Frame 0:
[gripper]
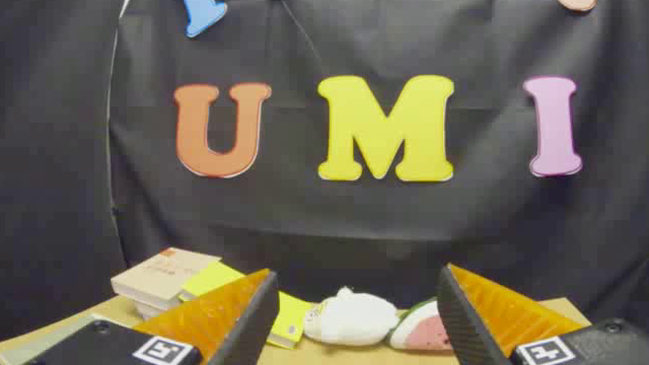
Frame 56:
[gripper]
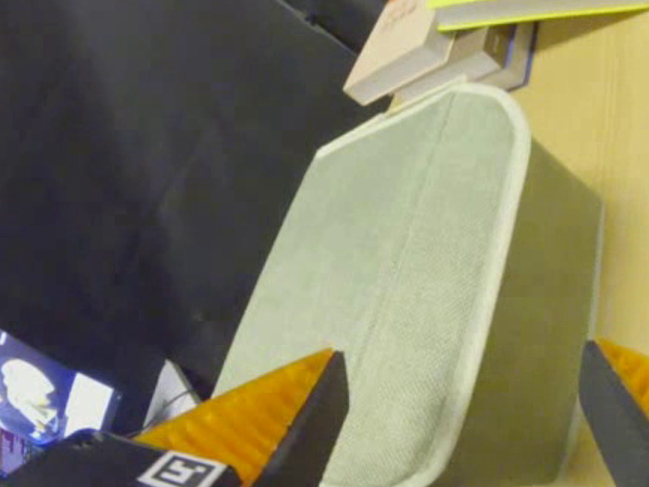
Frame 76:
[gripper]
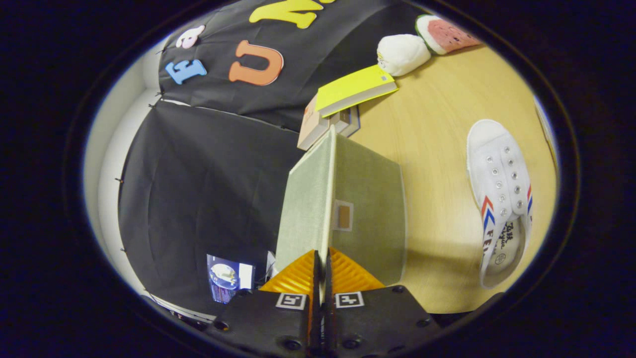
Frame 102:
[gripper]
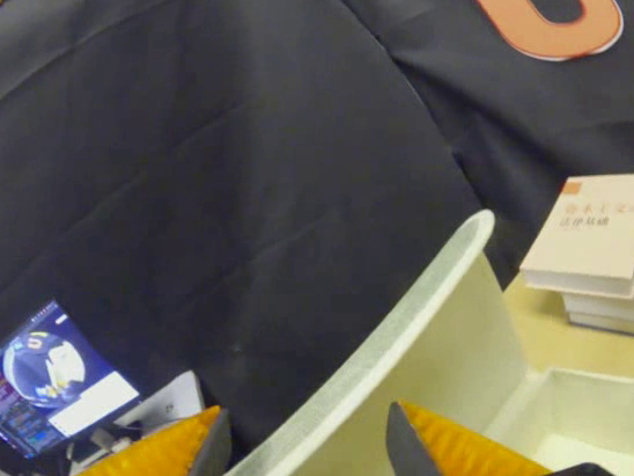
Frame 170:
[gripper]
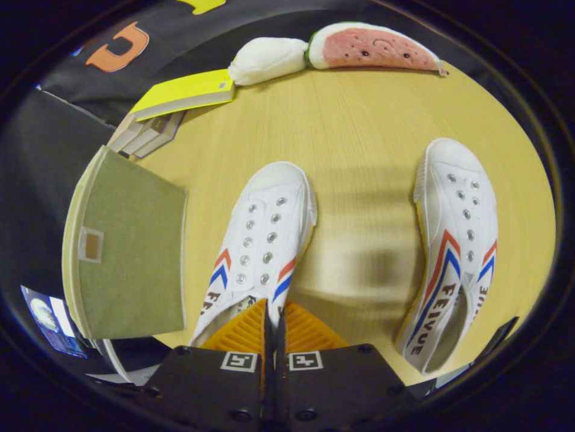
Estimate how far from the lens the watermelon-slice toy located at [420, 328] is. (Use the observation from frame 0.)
52.7 cm
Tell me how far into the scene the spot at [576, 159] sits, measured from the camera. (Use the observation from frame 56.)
37.5 cm
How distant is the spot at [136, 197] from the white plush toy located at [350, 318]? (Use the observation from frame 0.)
84.9 cm
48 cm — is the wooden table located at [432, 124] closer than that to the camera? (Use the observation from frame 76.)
yep
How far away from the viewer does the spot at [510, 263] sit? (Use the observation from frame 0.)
76.6 cm
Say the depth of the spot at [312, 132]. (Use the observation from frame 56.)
105.0 cm
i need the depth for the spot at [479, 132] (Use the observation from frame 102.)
83.4 cm
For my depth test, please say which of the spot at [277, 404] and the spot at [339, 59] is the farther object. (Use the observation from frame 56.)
the spot at [339, 59]
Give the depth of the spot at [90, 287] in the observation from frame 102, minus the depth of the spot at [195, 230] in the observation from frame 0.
-25.4 cm
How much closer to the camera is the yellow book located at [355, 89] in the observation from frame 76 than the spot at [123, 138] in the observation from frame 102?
32.1 cm
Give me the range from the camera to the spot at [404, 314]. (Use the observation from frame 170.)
13.2 cm
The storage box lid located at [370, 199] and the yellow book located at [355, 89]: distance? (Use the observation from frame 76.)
37.5 cm
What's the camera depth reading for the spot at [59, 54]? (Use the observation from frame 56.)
85.7 cm
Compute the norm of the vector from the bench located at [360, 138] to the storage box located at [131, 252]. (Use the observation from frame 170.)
32.5 cm
